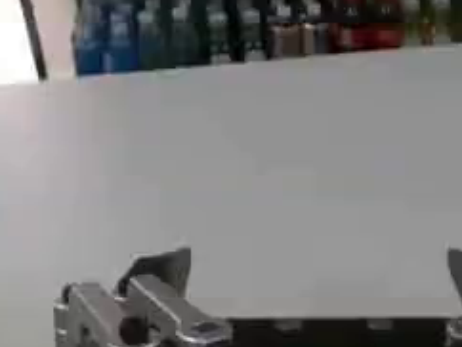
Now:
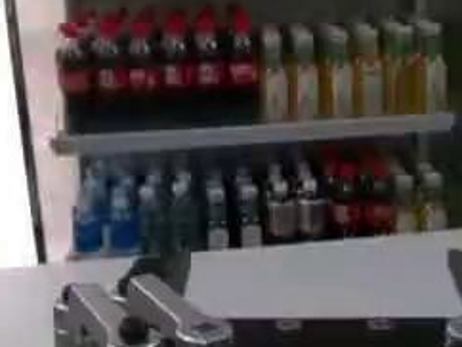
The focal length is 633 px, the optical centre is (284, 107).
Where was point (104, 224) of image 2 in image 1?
[103, 51]
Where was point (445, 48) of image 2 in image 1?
out of view
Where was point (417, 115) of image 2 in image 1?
out of view
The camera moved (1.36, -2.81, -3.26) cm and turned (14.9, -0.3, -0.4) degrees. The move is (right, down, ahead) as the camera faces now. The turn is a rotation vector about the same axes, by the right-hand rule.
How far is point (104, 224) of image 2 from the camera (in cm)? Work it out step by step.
Match in image 1: (103, 51)
Lens distortion: small
With the camera's turn undone = (103, 51) rotated by (-14.9, 0.3, 0.4) degrees = (104, 216)
Parallax in y = 216 - 224 = -8 px, too small to triangulate
Depth ~ 140.5 cm
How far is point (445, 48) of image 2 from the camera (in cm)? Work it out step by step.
Match in image 1: out of view, so can't triangulate
Depth ~ 144.2 cm
